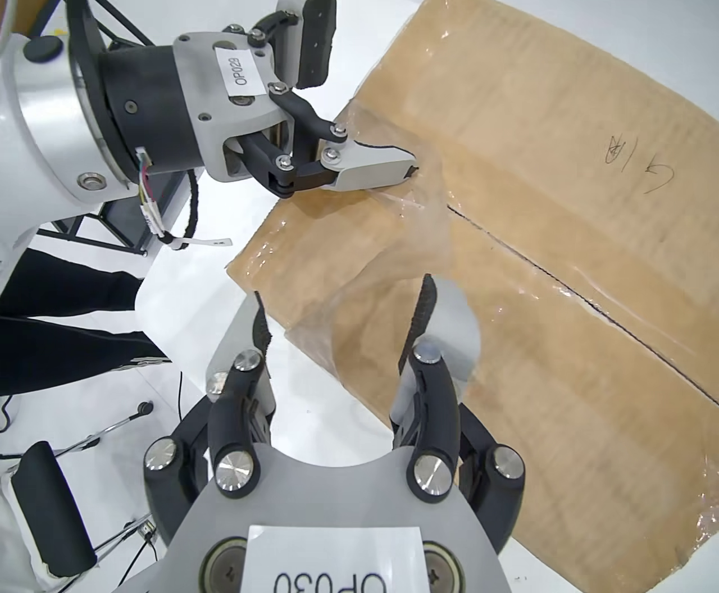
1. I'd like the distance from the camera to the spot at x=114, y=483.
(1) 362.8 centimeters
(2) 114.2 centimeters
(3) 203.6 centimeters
2
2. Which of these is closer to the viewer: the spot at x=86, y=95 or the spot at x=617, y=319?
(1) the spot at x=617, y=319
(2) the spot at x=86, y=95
2
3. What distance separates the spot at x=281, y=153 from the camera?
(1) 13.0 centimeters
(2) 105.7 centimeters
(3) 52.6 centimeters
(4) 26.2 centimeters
1
